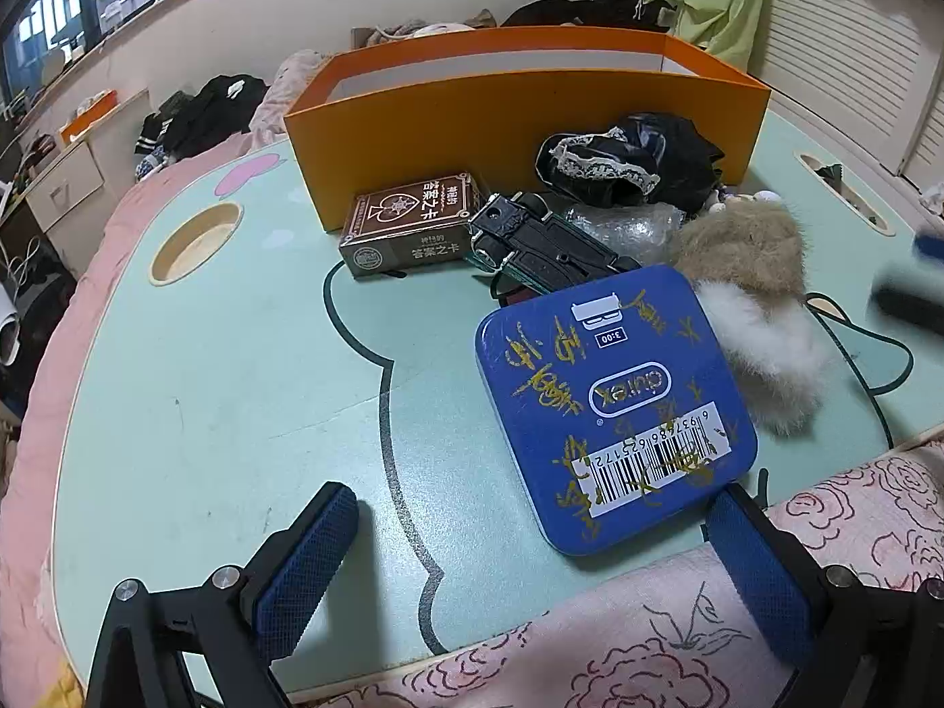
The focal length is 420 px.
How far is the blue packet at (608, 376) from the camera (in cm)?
11.0
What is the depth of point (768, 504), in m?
0.112
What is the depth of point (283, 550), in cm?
7.3
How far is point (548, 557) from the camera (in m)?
0.107
